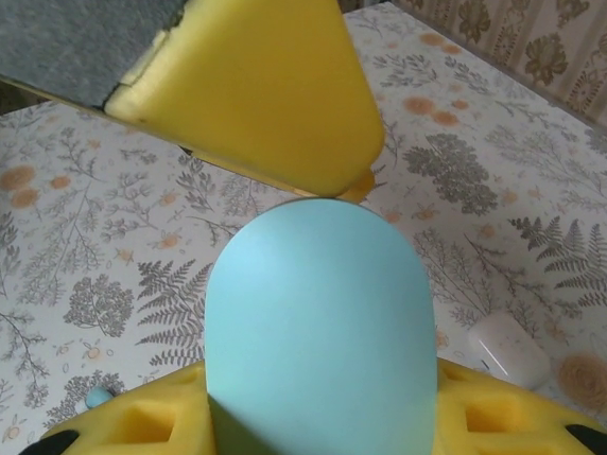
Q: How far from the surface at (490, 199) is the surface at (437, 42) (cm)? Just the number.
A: 33.3
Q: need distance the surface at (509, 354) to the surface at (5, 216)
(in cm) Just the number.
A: 50.5
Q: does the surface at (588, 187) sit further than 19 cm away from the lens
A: yes
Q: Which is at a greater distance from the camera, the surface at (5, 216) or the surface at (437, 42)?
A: surface at (437, 42)
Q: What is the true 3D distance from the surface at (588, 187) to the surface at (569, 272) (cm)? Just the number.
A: 12.5
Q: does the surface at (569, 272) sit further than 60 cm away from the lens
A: no
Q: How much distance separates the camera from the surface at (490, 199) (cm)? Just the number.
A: 43.5
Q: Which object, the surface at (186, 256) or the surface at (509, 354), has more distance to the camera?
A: surface at (186, 256)
